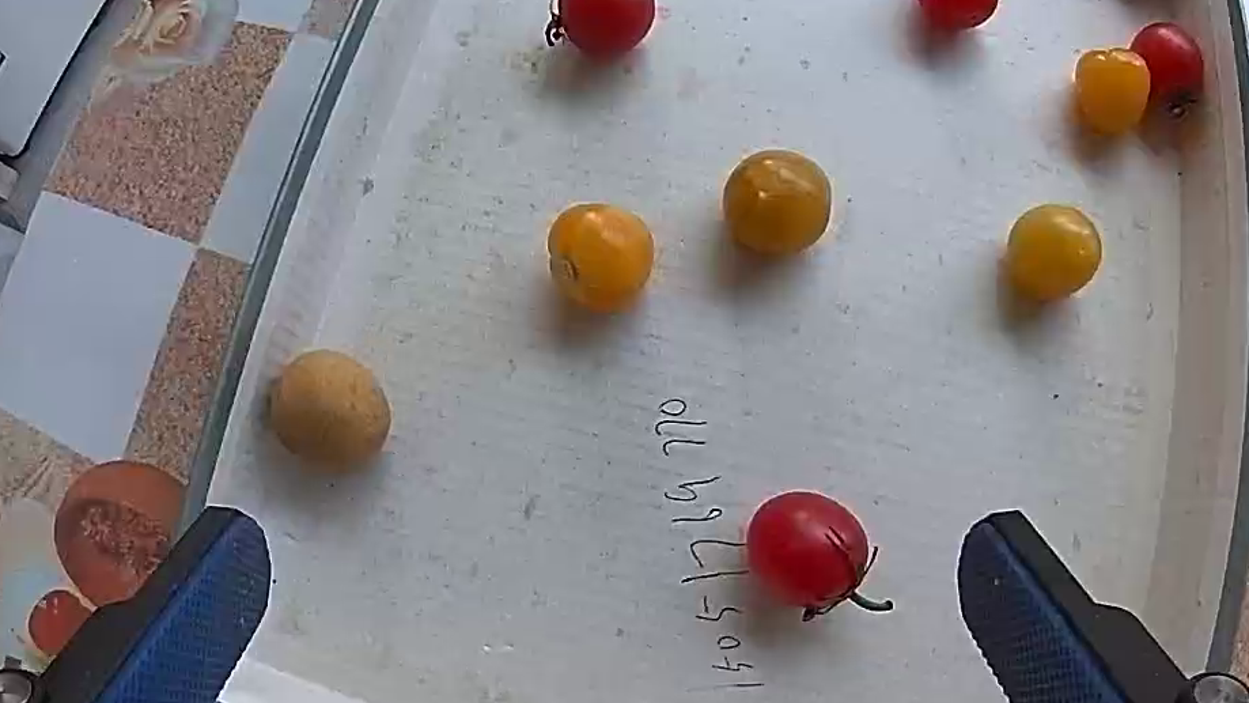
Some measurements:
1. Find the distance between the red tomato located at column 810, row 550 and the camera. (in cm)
The distance between the lens and the red tomato located at column 810, row 550 is 14.9 cm.
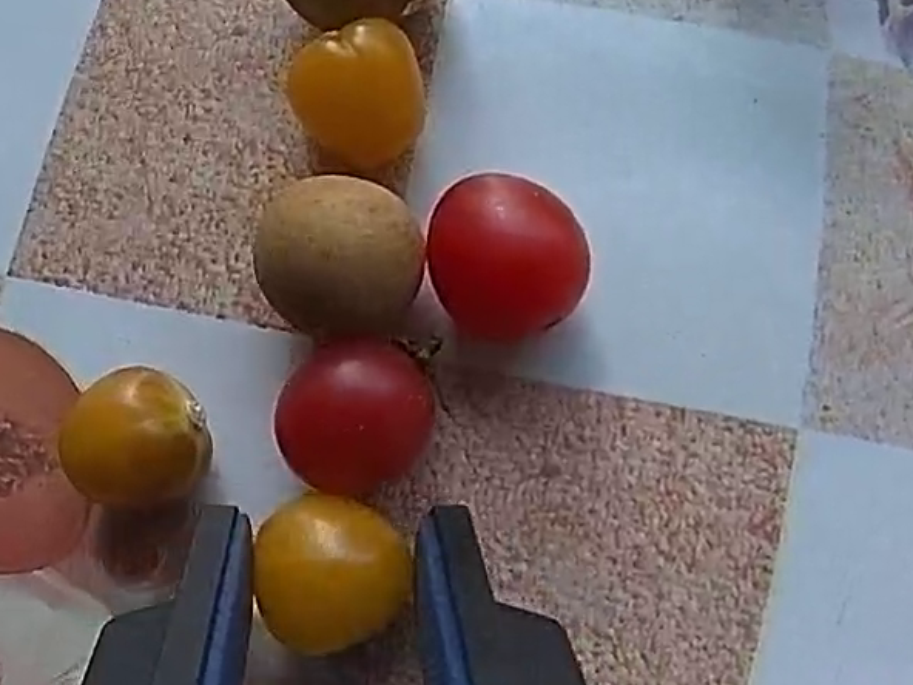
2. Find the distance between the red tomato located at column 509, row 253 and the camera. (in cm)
The distance between the lens and the red tomato located at column 509, row 253 is 12.4 cm.
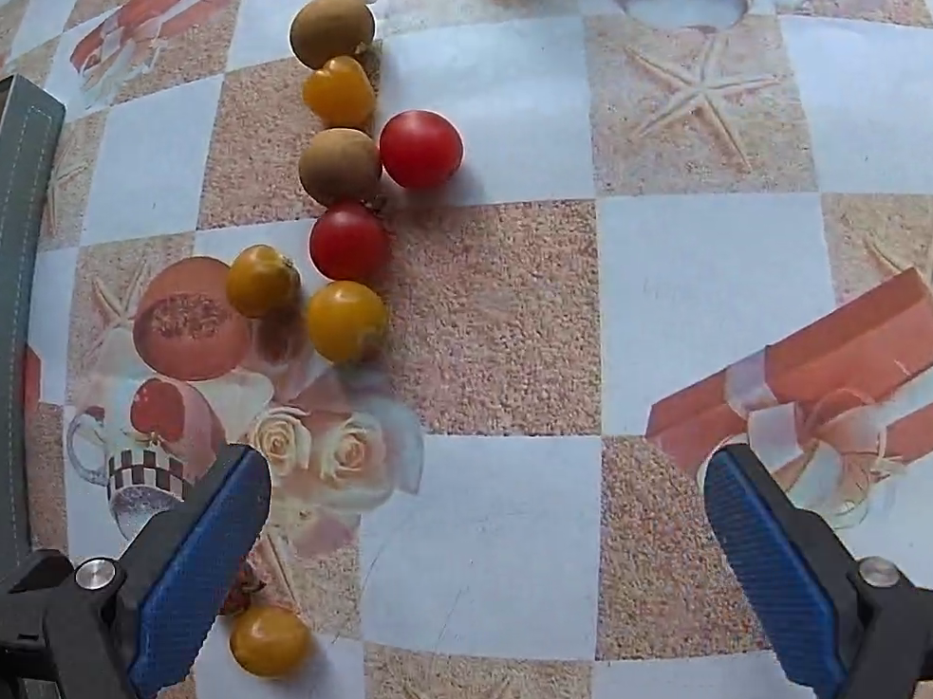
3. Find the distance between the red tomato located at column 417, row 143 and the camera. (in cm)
The distance between the lens and the red tomato located at column 417, row 143 is 15.2 cm.
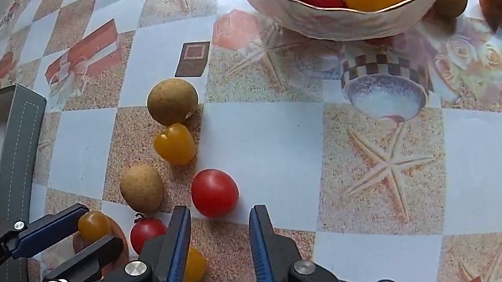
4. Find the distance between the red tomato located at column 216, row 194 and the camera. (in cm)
The distance between the lens and the red tomato located at column 216, row 194 is 12.6 cm.
